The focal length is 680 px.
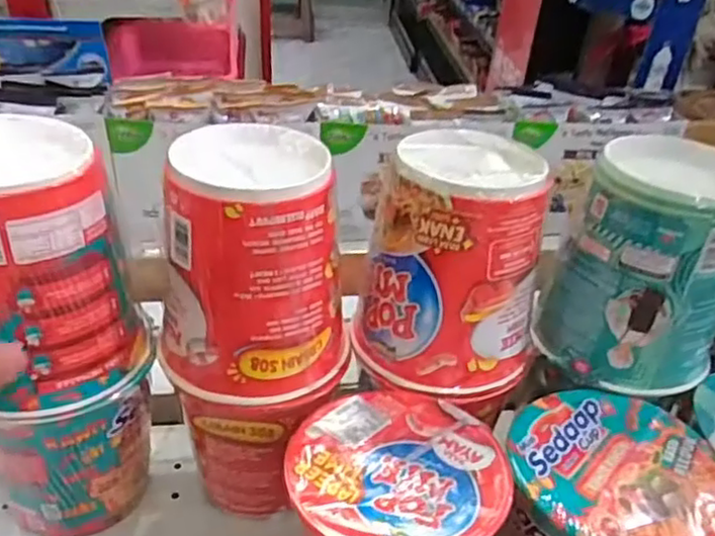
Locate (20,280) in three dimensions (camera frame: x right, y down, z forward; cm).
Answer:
(-14.3, 0.7, 29.0)

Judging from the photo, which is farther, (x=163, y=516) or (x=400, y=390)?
(x=163, y=516)

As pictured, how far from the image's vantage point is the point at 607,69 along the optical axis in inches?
93.68

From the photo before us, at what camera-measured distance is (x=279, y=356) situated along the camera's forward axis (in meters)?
0.333

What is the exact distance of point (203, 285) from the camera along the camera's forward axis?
315 millimetres

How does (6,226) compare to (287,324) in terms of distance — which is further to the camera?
(287,324)

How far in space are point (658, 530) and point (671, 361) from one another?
99 millimetres

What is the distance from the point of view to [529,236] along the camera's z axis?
332 mm

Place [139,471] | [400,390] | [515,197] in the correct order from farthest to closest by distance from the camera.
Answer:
[139,471] > [400,390] > [515,197]

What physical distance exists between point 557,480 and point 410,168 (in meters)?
0.164

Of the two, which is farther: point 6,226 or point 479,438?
point 479,438

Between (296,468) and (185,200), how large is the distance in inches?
5.11

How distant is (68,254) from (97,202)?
0.087 feet

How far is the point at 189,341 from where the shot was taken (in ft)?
1.095

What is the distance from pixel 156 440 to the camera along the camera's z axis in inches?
17.70

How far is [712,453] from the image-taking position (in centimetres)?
32.9

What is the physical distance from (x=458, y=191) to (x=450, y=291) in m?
0.049

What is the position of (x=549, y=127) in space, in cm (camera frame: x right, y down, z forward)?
(17.7, -12.5, 64.4)

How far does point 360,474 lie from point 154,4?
128.6cm

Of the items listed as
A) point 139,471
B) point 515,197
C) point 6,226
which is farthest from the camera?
point 139,471

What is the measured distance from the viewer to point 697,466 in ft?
1.062

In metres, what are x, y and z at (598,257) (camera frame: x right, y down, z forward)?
(0.125, -0.004, 0.354)

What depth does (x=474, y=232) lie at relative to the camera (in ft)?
1.046
